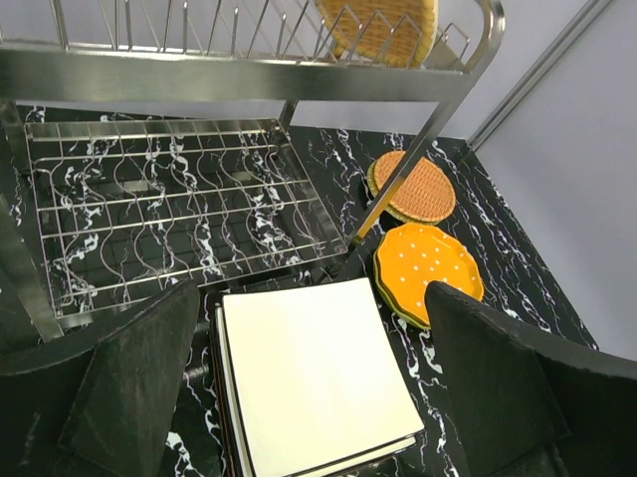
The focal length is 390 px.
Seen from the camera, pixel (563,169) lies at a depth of 81.9 centimetres.
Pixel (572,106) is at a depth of 79.7 centimetres.
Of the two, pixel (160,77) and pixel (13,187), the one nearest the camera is pixel (160,77).
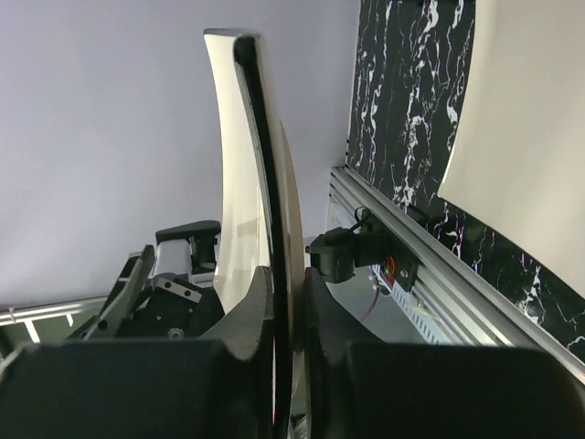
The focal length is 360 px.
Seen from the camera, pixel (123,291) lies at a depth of 29.3 centimetres.
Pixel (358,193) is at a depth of 77.2 centimetres.
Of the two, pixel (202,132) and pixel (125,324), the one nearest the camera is pixel (125,324).
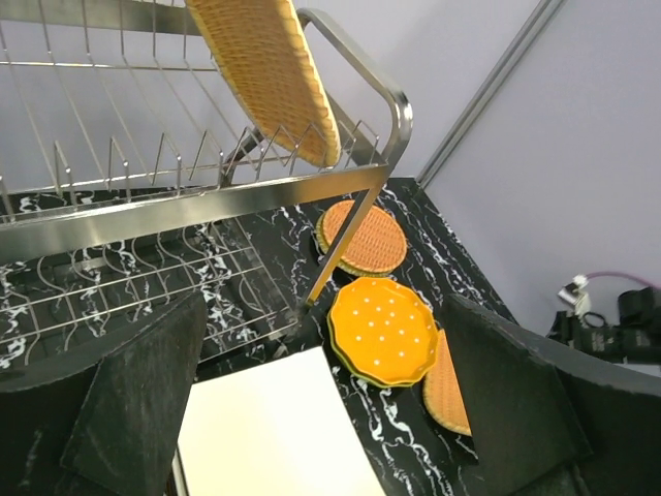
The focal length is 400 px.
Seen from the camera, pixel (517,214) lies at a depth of 86.4 centimetres.
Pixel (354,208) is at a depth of 41.6 centimetres.
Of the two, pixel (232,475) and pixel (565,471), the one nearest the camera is pixel (565,471).
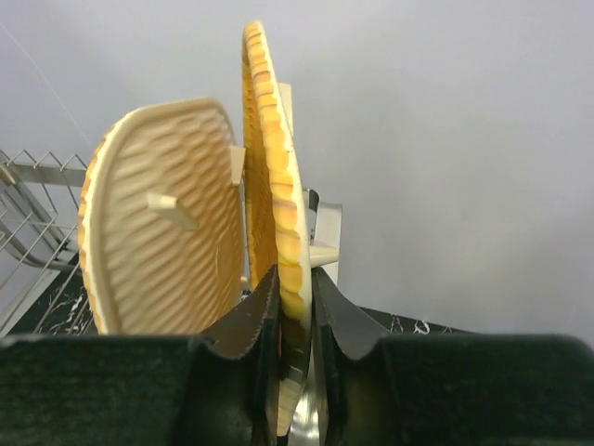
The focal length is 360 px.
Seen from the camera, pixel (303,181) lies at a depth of 49.6 centimetres.
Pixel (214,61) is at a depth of 39.9 centimetres.
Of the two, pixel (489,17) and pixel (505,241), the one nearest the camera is pixel (489,17).
